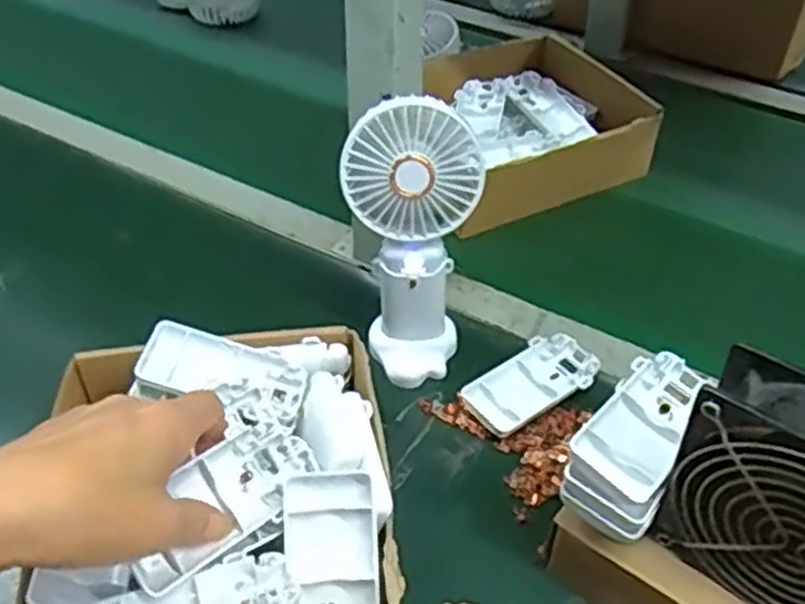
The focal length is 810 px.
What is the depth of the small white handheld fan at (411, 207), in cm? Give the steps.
Opposite edges: (392, 97), (442, 379)
Actual size ≈ 18.6 cm
Size in the image = sqrt((442 - 392)^2 + (379 - 97)^2) = 286 px
Depth = focal length * actual size / size in the image = 810 * 18.6 / 286 = 52.7 cm
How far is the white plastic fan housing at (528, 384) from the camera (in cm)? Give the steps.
Opposite edges: (477, 419), (582, 347)
Actual size ≈ 8.7 cm
Size in the image = sqrt((582 - 477)^2 + (419 - 347)^2) = 127 px
Depth = focal length * actual size / size in the image = 810 * 8.7 / 127 = 55.5 cm
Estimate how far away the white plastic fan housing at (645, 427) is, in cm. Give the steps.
Opposite edges: (692, 369), (599, 487)
Actual size ≈ 7.8 cm
Size in the image = sqrt((692 - 599)^2 + (487 - 369)^2) = 150 px
Depth = focal length * actual size / size in the image = 810 * 7.8 / 150 = 42.1 cm
